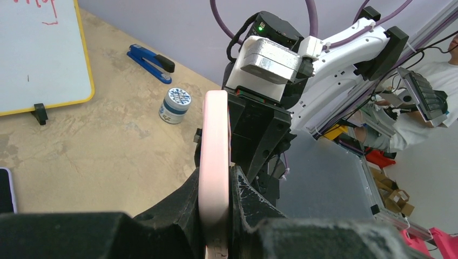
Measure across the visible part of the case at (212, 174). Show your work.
True size ≈ 1.2 cm
Edge pixels: (199, 174), (229, 174)
Size in pixels = 229 - 199 = 30 px
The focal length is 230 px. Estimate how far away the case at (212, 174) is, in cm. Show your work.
Depth = focal length × true size / size in pixels = 230 × 1.2 / 30 = 9.2 cm
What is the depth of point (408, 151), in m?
2.812
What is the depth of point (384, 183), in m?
2.711
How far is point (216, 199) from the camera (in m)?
0.089
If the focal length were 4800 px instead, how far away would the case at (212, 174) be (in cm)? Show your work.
Depth = focal length × true size / size in pixels = 4800 × 1.2 / 30 = 192.0 cm
